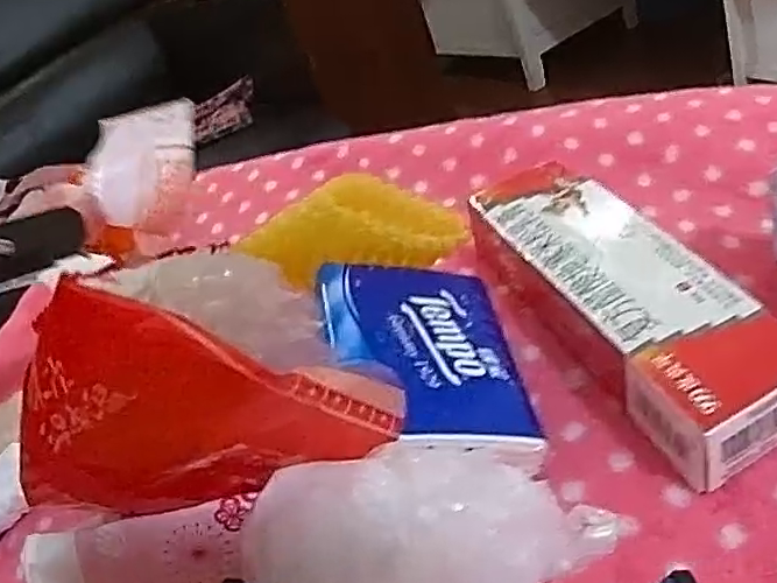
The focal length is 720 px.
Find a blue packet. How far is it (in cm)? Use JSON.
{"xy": [430, 332], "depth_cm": 19.8}
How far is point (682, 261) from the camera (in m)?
0.201
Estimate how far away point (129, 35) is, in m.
1.018
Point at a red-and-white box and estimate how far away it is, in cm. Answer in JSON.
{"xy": [715, 380], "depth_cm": 16.9}
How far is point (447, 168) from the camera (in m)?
0.311
